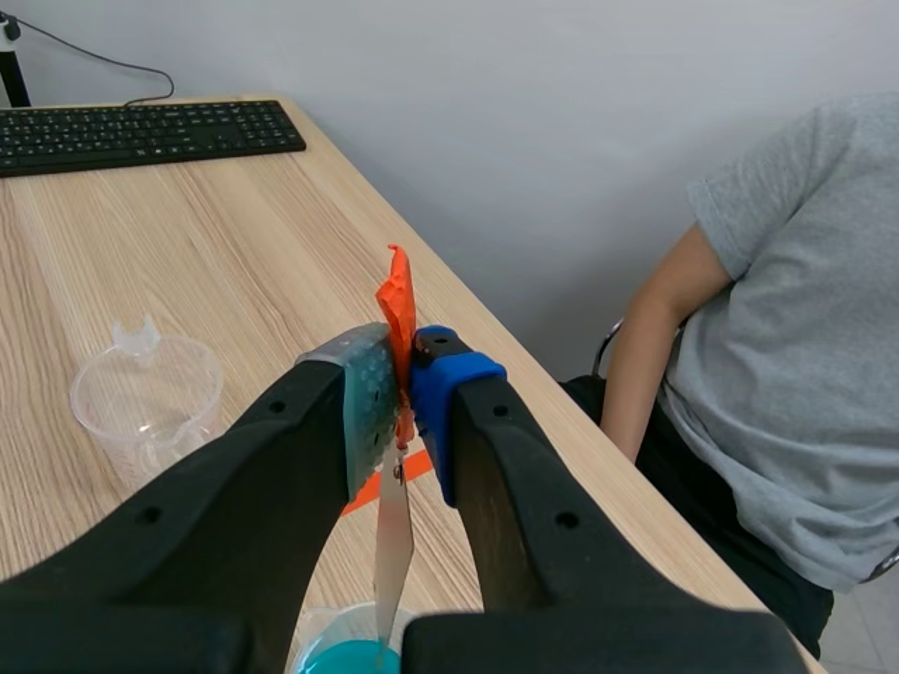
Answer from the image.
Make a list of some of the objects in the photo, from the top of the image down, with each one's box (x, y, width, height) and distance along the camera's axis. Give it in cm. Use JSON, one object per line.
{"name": "black keyboard", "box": [0, 101, 306, 77], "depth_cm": 61.7}
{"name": "clear plastic cup", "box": [70, 317, 153, 173], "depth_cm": 45.4}
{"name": "orange strip", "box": [343, 449, 90, 66], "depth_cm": 47.9}
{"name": "clear plastic cup", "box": [287, 602, 127, 72], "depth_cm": 37.2}

